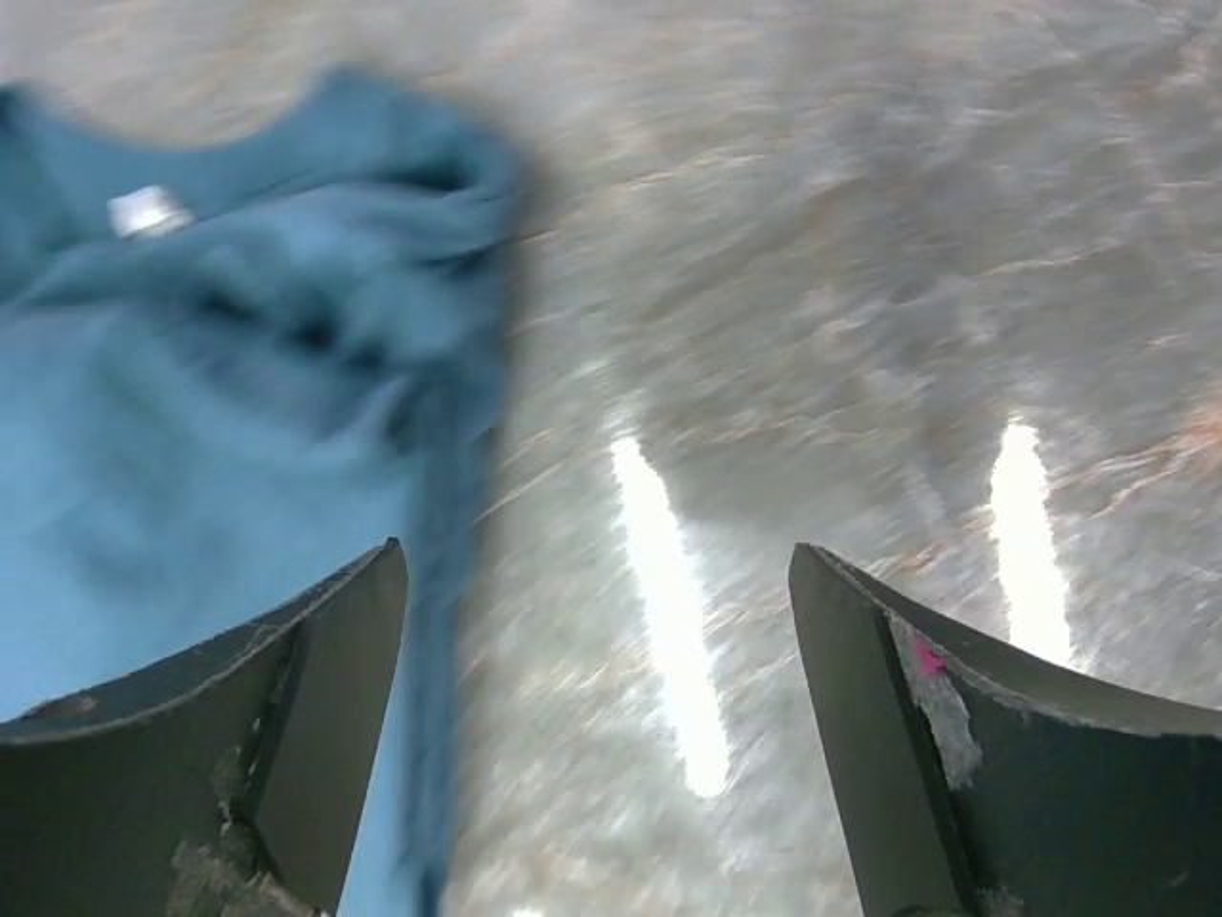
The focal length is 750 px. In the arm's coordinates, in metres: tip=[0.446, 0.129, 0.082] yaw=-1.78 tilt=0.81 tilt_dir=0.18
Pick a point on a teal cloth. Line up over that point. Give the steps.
Teal cloth: at (252, 392)
Spot straight below the gripper: (688, 504)
Gap right in the image ≈ -0.117 m
Gap up in the image ≈ 0.032 m
Image right, in the arm's axes = (cos(yaw), sin(yaw)) = (cos(-1.78), sin(-1.78)) = (-0.208, -0.978)
Image up, in the arm's axes = (-sin(yaw), cos(yaw)) = (0.978, -0.208)
Move = gap right * image right + gap up * image up = -0.117 * (-0.208, -0.978) + 0.032 * (0.978, -0.208) = (0.056, 0.108) m
New position = tip + move = (0.446, 0.129) + (0.056, 0.108) = (0.502, 0.237) m
Distance to move = sqrt(0.056^2 + 0.108^2) = 0.122 m
Lined up already (within 0.02 m)? 0.122 >= 0.02, so no
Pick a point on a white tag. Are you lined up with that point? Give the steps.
White tag: at (146, 211)
Spot straight below the gripper: (688, 504)
Gap right in the image ≈ -0.188 m
Gap up in the image ≈ 0.093 m
Image right, in the arm's axes = (cos(yaw), sin(yaw)) = (cos(-1.78), sin(-1.78)) = (-0.208, -0.978)
Image up, in the arm's axes = (-sin(yaw), cos(yaw)) = (0.978, -0.208)
Move = gap right * image right + gap up * image up = -0.188 * (-0.208, -0.978) + 0.093 * (0.978, -0.208) = (0.130, 0.165) m
New position = tip + move = (0.446, 0.129) + (0.130, 0.165) = (0.576, 0.294) m
Distance to move = sqrt(0.130^2 + 0.165^2) = 0.210 m
Lined up (within 0.02 m)? 0.210 >= 0.02, so no
